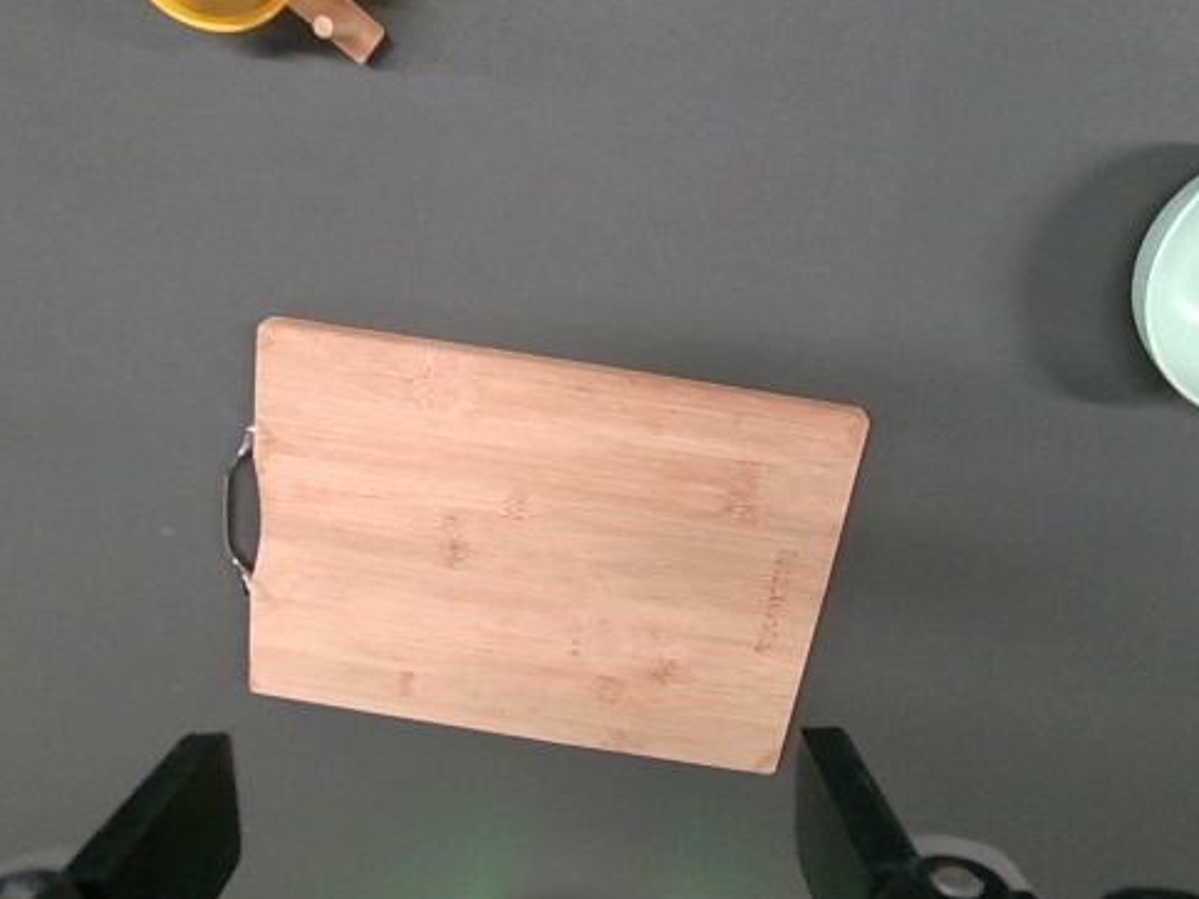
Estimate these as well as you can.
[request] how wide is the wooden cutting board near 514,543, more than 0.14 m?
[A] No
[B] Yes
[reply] [B]
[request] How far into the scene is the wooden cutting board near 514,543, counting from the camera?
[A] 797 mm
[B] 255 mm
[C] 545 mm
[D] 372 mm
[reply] [C]
